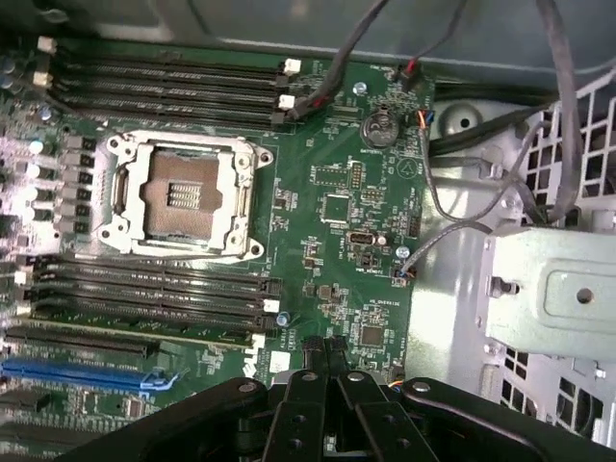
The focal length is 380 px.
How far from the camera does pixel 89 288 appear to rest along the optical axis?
0.766 ft

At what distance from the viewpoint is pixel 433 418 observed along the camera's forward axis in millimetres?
94

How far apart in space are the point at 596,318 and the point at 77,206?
0.889 feet

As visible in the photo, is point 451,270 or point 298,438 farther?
point 451,270

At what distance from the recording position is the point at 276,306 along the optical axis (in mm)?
213

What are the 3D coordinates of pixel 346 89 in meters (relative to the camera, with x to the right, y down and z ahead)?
(0.024, -0.088, 0.228)

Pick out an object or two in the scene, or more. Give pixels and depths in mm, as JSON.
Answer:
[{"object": "ram", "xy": [144, 324], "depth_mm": 228}, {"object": "motherboard", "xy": [336, 211], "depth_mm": 229}, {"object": "metal drive cage", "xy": [549, 290], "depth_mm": 145}, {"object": "empty processor socket", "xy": [182, 196], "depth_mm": 231}]

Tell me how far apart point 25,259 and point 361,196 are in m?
0.20

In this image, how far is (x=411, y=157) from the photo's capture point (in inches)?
8.96

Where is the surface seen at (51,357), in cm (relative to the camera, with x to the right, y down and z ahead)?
(-16.2, 7.7, 23.7)

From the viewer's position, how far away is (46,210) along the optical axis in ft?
0.77

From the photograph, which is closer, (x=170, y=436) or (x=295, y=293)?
(x=170, y=436)

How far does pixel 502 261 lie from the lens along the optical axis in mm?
146

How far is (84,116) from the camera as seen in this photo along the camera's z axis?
233 millimetres

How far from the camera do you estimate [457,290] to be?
0.24m

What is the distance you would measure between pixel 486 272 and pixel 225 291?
0.14 m

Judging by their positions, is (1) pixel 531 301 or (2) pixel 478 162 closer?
(1) pixel 531 301

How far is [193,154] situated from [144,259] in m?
0.07
